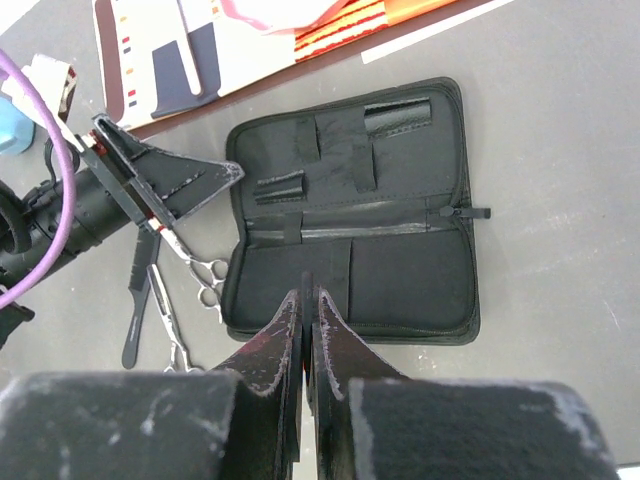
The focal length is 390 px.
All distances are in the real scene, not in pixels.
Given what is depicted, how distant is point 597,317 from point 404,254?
14.5 centimetres

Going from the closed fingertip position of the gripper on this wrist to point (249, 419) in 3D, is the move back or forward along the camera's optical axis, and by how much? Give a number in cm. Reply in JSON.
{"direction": "back", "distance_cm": 11.3}

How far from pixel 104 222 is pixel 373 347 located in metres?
0.249

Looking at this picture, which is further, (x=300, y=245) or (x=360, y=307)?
(x=300, y=245)

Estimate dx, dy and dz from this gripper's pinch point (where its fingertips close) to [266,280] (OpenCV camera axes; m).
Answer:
(-0.047, 0.015, 0.224)

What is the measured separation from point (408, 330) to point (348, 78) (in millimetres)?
233

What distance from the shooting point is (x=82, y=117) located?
51.0 centimetres

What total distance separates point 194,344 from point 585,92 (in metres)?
0.423

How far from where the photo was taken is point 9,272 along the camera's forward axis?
29.0 centimetres

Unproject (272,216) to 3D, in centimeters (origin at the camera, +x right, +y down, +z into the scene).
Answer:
(-4.6, -2.6, 38.2)

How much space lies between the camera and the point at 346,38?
0.355m

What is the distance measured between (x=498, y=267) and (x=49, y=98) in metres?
0.370

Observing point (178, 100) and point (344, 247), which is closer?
point (344, 247)

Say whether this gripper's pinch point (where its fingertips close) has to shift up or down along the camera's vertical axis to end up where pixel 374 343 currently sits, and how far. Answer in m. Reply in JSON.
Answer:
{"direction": "down", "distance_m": 0.065}

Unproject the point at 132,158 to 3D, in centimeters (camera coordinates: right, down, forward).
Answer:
(-14.7, -6.7, 30.5)

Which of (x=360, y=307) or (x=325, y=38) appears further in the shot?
(x=325, y=38)

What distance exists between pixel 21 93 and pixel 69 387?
1.110ft

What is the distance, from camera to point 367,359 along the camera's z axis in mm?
84

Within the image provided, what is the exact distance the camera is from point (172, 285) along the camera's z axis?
0.438 metres

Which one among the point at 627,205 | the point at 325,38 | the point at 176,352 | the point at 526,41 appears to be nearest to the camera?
the point at 627,205

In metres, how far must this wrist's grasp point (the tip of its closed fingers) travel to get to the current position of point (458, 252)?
0.195

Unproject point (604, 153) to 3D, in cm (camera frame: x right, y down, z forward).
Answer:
(20.8, -6.6, 28.3)

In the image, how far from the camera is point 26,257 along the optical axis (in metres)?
0.290

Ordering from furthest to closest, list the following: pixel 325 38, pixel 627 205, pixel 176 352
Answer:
pixel 176 352 → pixel 325 38 → pixel 627 205

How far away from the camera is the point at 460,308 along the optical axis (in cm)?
30.5

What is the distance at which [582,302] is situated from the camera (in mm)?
285

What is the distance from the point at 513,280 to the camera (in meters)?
0.303
